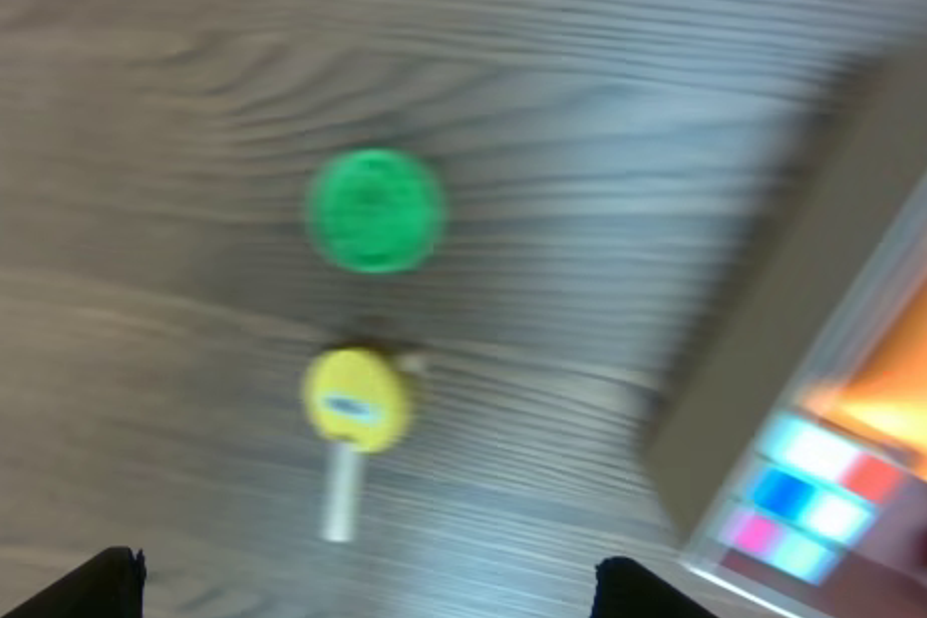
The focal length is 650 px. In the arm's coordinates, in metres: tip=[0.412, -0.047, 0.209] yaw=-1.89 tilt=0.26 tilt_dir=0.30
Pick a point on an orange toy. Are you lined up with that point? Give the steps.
Orange toy: pixel (923, 400)
Going straight down, the gripper lands at: (440, 309)
Offset right in the picture ≈ 0.172 m
Offset up in the picture ≈ -0.015 m
Picture right, in the arm's axes = (cos(yaw), sin(yaw)) = (cos(-1.89), sin(-1.89)) = (-0.314, -0.949)
Picture up, in the arm's axes = (-sin(yaw), cos(yaw)) = (0.949, -0.314)
Move = offset right * picture right + offset up * picture up = 0.172 * (-0.314, -0.949) + (-0.015) * (0.949, -0.314) = (-0.068, -0.159) m
New position = tip + move = (0.412, -0.047) + (-0.068, -0.159) = (0.344, -0.206) m
Length of the move = sqrt((-0.068)^2 + (-0.159)^2) = 0.173 m
Lined up (within 0.02 m)? 0.173 >= 0.02, so no
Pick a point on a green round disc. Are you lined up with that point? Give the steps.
Green round disc: pixel (376, 199)
Going straight down, the gripper lands at: (440, 309)
Offset right in the picture ≈ -0.027 m
Offset up in the picture ≈ 0.050 m
Picture right, in the arm's axes = (cos(yaw), sin(yaw)) = (cos(-1.89), sin(-1.89)) = (-0.314, -0.949)
Picture up, in the arm's axes = (-sin(yaw), cos(yaw)) = (0.949, -0.314)
Move = offset right * picture right + offset up * picture up = -0.027 * (-0.314, -0.949) + 0.050 * (0.949, -0.314) = (0.056, 0.010) m
New position = tip + move = (0.412, -0.047) + (0.056, 0.010) = (0.468, -0.037) m
Length of the move = sqrt(0.056^2 + 0.010^2) = 0.057 m
Lined up (within 0.02 m)? 0.057 >= 0.02, so no
